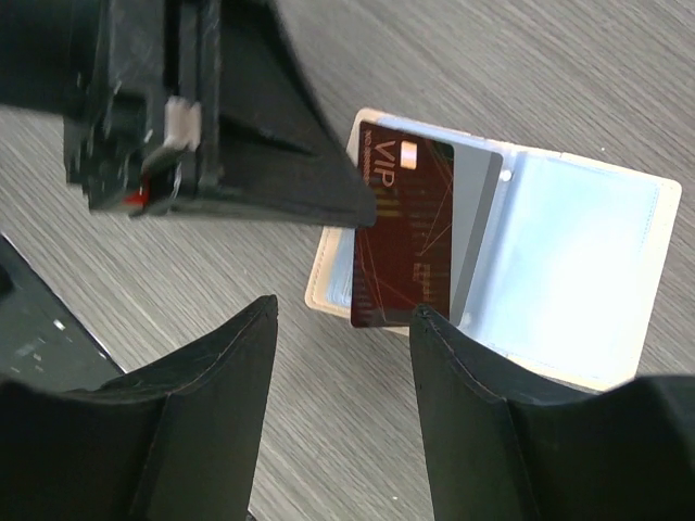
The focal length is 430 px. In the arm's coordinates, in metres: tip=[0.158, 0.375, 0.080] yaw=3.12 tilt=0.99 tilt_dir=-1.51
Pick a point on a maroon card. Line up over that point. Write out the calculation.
Maroon card: pixel (402, 239)
Where the gripper would land: (350, 310)
Gap right in the picture: about 0.021 m
Gap up in the picture: about 0.030 m
Picture right, in the arm's axes = (cos(yaw), sin(yaw)) = (cos(3.12), sin(3.12)) = (-1.000, 0.022)
Picture up, in the arm's axes = (-sin(yaw), cos(yaw)) = (-0.022, -1.000)
Move = gap right * picture right + gap up * picture up = 0.021 * (-1.000, 0.022) + 0.030 * (-0.022, -1.000) = (-0.022, -0.030) m
Target = tip + move = (0.158, 0.375) + (-0.022, -0.030) = (0.136, 0.345) m
Length of the move = sqrt((-0.022)^2 + (-0.030)^2) = 0.037 m
Lined up before the move (within 0.02 m)? 0.037 >= 0.02, so no
